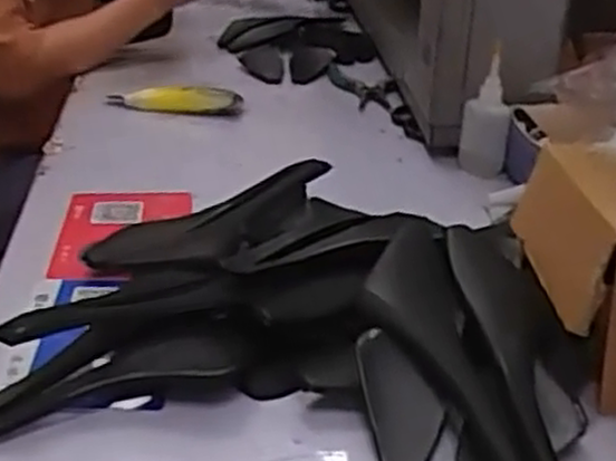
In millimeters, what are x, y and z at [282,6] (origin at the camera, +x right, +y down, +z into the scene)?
(-48, -422, 1551)

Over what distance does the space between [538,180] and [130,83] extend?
0.630 metres

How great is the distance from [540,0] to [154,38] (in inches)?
24.76

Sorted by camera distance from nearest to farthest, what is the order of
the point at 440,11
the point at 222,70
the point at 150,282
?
the point at 150,282
the point at 440,11
the point at 222,70

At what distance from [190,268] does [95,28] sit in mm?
639

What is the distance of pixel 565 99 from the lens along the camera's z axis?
0.836 metres

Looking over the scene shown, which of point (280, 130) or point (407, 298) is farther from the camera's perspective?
point (280, 130)

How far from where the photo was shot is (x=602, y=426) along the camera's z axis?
0.560 m

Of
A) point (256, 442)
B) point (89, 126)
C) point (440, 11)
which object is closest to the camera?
point (256, 442)

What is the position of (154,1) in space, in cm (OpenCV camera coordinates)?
(-22.4, -33.5, 119.3)

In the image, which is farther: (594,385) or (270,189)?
(270,189)

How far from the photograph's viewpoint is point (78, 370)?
1.783 feet

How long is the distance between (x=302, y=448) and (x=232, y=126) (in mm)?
546

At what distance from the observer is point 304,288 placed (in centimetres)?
59.0

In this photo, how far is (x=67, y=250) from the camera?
71.6cm

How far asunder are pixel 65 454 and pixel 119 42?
83.1 centimetres

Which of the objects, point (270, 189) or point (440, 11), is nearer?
point (270, 189)

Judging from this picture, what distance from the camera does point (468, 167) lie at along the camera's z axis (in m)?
0.899

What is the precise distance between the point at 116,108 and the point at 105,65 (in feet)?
0.584

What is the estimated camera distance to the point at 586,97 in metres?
0.829

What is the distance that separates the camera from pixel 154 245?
68.2 cm

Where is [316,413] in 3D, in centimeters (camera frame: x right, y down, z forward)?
(0.5, 12.0, 55.8)

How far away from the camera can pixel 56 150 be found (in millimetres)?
918
